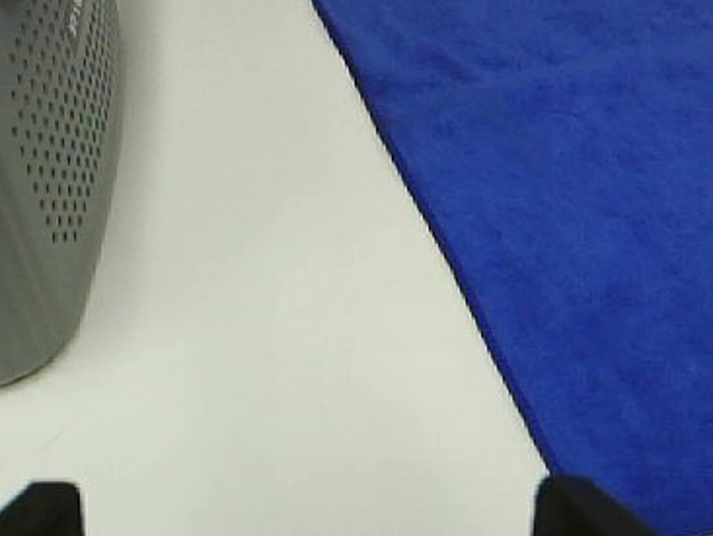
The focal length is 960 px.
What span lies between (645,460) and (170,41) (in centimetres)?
40.2

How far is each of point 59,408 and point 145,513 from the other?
73mm

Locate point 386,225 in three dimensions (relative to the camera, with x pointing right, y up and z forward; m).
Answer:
(0.016, 0.023, 0.511)

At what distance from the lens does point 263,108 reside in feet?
1.909

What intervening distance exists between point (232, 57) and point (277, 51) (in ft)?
0.095

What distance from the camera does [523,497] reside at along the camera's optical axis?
40.1 cm

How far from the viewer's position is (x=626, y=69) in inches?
23.07

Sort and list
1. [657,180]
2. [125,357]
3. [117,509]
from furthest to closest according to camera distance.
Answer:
[657,180] → [125,357] → [117,509]

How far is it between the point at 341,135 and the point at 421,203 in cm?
7.3

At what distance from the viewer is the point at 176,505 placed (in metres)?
0.403

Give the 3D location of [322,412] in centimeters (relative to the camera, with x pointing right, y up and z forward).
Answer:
(-1.5, -6.5, 43.2)

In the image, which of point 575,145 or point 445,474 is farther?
point 575,145

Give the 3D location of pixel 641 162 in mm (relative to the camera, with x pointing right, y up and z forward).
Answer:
(154, 57, 532)

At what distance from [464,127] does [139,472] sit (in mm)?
272

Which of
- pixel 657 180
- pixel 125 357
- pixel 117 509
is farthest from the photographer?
pixel 657 180

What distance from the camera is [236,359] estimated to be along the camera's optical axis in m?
0.454

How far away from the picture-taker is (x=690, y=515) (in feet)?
1.288

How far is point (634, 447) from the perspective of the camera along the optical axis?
0.415 metres

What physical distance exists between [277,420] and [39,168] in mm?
152

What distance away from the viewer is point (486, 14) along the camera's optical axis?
630 mm

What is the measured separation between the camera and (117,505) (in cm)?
40.4

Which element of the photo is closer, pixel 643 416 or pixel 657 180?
pixel 643 416

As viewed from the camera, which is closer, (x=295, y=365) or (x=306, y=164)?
(x=295, y=365)
